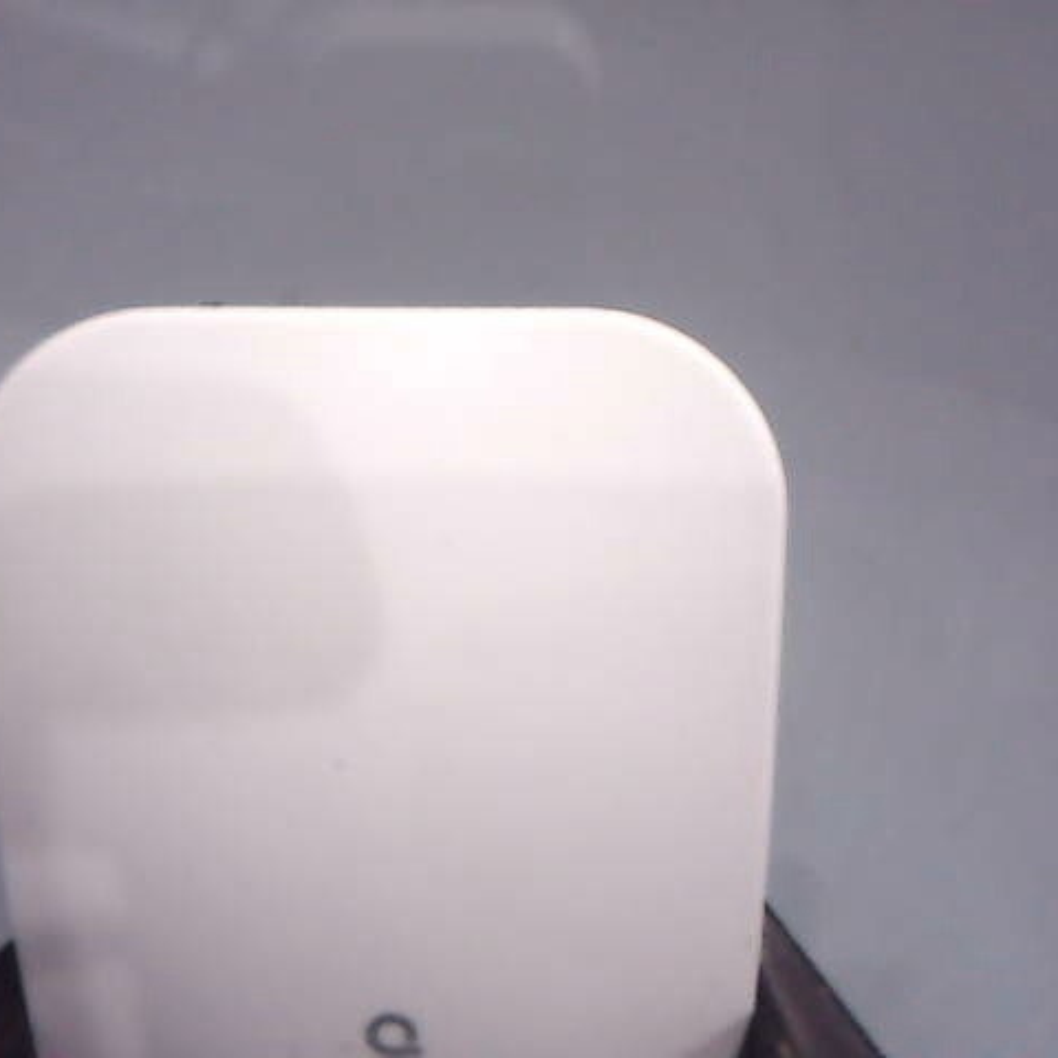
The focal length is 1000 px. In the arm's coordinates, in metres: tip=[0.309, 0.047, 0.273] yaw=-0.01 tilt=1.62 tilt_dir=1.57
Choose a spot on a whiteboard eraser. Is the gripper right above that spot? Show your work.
Whiteboard eraser: at (378, 686)
Where the gripper would land: (417, 915)
Offset right in the picture ≈ -0.009 m
Offset up in the picture ≈ -0.005 m (as if seen from straight overhead; perspective puts the point's pixel above the landing spot)
Picture right, in the arm's axes = (cos(yaw), sin(yaw)) = (cos(-0.01), sin(-0.01)) = (1.000, -0.010)
Picture up, in the arm's axes = (-sin(yaw), cos(yaw)) = (0.010, 1.000)
Move = offset right × picture right + offset up × picture up = -0.009 × (1.000, -0.010) + (-0.005) × (0.010, 1.000) = (-0.009, -0.005) m
Target = tip + move = (0.309, 0.047) + (-0.009, -0.005) = (0.300, 0.042) m
Length of the move = √((-0.009)² + (-0.005)²) = 0.010 m
Lined up (within 0.02 m)? 0.010 < 0.02, so yes
